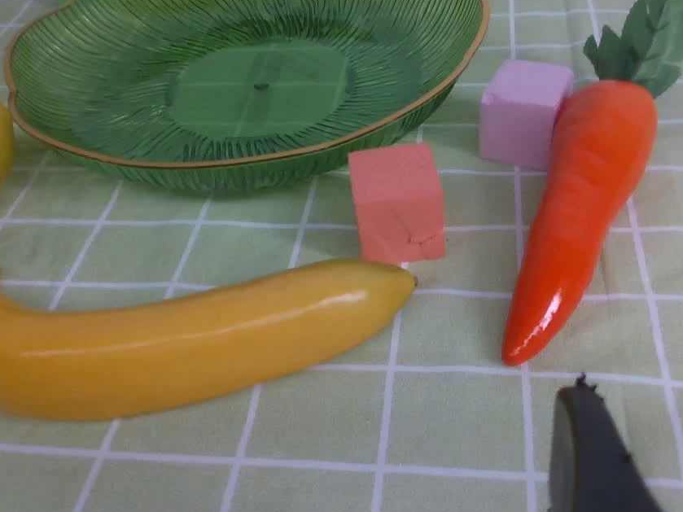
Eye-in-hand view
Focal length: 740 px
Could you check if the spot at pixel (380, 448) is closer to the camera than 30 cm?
yes
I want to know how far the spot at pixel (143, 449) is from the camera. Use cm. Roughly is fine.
around 26 cm
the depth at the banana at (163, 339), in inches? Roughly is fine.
around 10 in
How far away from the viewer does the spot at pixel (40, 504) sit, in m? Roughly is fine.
around 0.25 m
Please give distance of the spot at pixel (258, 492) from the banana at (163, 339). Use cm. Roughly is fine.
around 6 cm
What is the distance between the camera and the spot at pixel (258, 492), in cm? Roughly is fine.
around 24 cm
